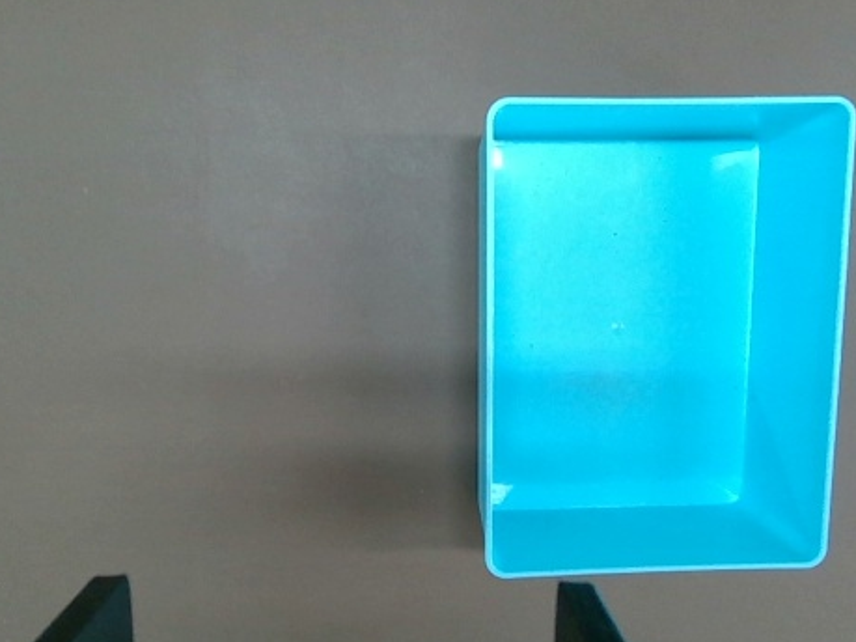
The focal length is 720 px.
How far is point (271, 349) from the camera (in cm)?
57.2
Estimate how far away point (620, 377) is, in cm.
58.3
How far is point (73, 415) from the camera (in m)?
0.574
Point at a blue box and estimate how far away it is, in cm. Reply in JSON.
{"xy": [664, 236], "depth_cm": 57.0}
